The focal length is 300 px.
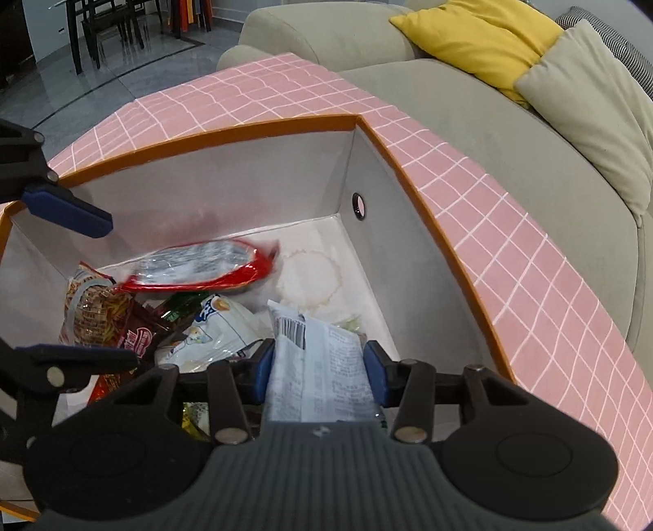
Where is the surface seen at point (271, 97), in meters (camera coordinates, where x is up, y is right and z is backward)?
(0.272, -0.079, -0.405)

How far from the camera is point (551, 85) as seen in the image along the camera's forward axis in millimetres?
433

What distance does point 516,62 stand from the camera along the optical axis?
47.9 centimetres

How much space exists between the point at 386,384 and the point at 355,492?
0.059 m

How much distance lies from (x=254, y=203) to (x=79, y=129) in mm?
1520

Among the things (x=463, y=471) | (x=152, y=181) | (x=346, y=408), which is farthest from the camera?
(x=152, y=181)

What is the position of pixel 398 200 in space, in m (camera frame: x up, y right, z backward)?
(0.047, 0.047, -0.184)

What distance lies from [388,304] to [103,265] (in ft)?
0.860

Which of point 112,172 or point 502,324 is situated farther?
point 502,324

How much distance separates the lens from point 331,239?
0.281 metres

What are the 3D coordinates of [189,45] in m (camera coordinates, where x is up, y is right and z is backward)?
(1.577, -0.921, -1.502)

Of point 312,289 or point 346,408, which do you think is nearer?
point 346,408

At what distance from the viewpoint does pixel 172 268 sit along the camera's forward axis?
0.631 ft

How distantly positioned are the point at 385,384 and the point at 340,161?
186 millimetres

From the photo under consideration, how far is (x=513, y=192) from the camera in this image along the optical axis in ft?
1.186

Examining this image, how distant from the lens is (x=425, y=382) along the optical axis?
8.2 centimetres

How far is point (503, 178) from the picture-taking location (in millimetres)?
372

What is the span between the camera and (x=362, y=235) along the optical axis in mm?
252

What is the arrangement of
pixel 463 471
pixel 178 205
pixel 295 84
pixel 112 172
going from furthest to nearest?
pixel 295 84, pixel 178 205, pixel 112 172, pixel 463 471

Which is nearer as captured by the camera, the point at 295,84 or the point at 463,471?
the point at 463,471

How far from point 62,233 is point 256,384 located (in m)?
0.224

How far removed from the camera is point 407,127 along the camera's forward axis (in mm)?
400

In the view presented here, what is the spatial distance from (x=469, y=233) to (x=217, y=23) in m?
2.607
